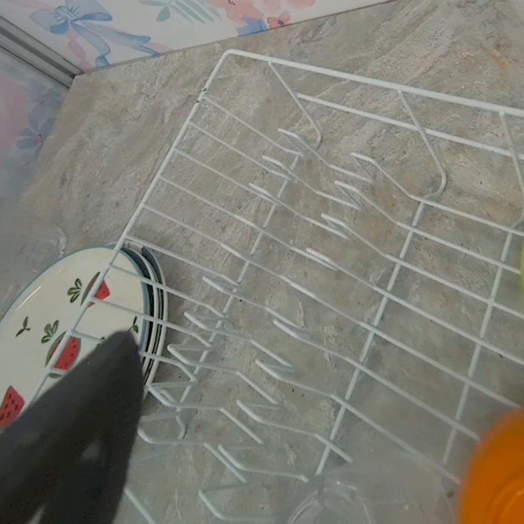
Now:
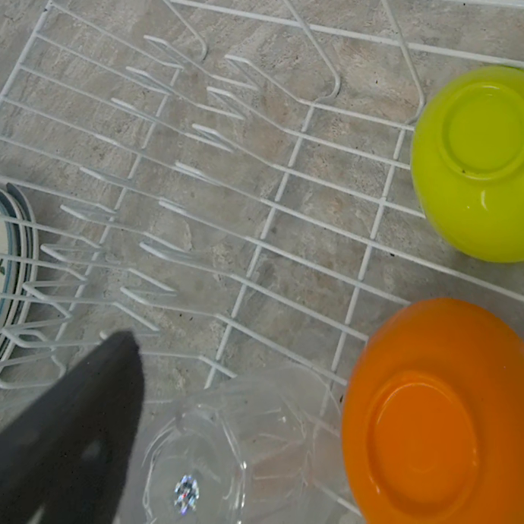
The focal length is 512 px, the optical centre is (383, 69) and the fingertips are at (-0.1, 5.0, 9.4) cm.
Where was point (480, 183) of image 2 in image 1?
out of view
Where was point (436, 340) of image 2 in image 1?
out of view
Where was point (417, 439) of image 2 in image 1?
out of view
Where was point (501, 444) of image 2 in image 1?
out of view
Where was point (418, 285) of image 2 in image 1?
out of view
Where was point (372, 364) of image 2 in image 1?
[489, 464]
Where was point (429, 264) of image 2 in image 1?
out of view
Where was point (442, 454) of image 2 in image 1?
out of view
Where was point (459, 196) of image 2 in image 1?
out of view
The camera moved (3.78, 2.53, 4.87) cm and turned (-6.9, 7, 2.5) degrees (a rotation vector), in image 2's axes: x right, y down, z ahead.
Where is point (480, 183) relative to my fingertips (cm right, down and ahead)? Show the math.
Match in image 1: out of view, so can't triangulate
Estimated depth ≈ 26.8 cm
Right of the camera ≈ 5.1 cm
Down from the camera ≈ 5.6 cm
From the fingertips = (right, down, depth) − fingertips = (5.1, 5.6, 26.8) − (-0.1, 5.0, 9.4) = (5.2, 0.6, 17.4) cm
Would closing now pinch that exact spot? no
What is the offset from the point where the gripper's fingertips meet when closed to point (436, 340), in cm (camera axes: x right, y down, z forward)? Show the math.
Match in image 1: out of view, so can't triangulate
Estimated depth ≈ 25.7 cm
Right of the camera ≈ 2.7 cm
Down from the camera ≈ 12.8 cm
From the fingertips = (right, down, depth) − fingertips = (2.7, 12.8, 25.7) − (-0.1, 5.0, 9.4) = (2.8, 7.8, 16.3) cm
Would closing now pinch that exact spot? no
